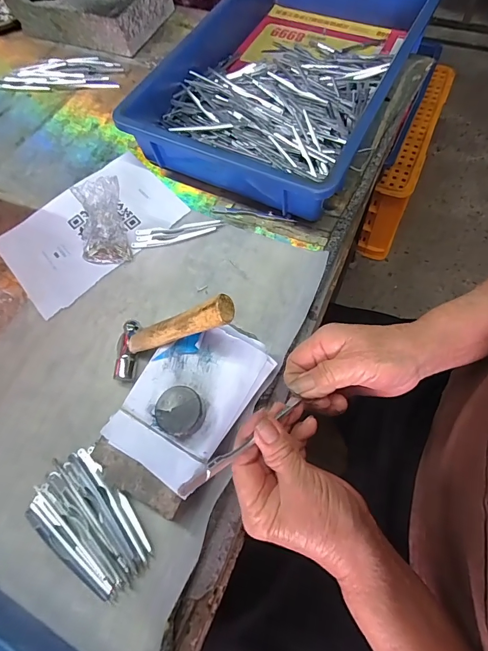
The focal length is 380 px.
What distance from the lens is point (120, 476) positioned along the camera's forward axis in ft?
1.069

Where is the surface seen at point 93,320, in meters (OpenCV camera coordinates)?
(-0.165, -0.008, 0.421)

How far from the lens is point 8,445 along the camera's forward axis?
37.8 cm

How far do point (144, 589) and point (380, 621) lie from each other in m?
0.186

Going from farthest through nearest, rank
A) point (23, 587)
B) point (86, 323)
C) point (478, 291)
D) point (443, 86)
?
1. point (443, 86)
2. point (86, 323)
3. point (23, 587)
4. point (478, 291)

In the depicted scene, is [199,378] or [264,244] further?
[264,244]

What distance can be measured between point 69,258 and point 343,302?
681 millimetres

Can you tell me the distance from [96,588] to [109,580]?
0.011 metres

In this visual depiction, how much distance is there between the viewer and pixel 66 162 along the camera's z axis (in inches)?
20.31

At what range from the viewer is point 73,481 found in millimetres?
351

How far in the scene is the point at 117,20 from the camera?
538 mm

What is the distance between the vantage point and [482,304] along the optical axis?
28.4cm

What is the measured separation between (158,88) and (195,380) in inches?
15.29

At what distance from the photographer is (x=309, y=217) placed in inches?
17.28

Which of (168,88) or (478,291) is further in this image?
(168,88)

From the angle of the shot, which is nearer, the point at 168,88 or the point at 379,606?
the point at 379,606

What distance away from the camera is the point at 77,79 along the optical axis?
0.566 meters

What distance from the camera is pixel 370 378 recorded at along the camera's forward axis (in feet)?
0.885

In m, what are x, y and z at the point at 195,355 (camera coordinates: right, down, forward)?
(-0.044, 0.026, 0.351)

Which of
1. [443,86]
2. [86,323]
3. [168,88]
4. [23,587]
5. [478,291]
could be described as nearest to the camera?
[478,291]

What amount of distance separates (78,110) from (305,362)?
1.712 feet

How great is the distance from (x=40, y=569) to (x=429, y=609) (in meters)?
0.297

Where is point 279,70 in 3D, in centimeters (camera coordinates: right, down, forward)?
(5.0, -36.8, 50.9)
